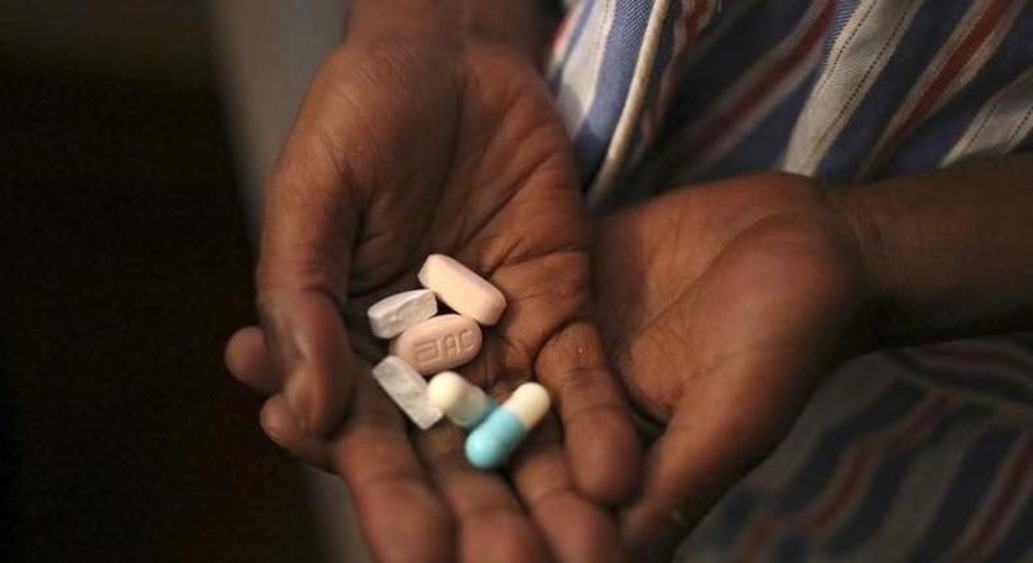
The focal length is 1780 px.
**open gripper how much for the pink oblong tablet @ column 438, row 343? [mm] No need to be exact.**
10 mm

**How wide is the blue and white capsule @ column 506, row 427, so I know how far to open the claw? [mm] No need to be exact.**
7 mm

**Longest visible extent of the blue and white capsule @ column 506, row 427? [mm] No need to be exact.**
18 mm

**The blue and white capsule @ column 506, row 427 — depth? [mm] No need to be exact.**
299 mm

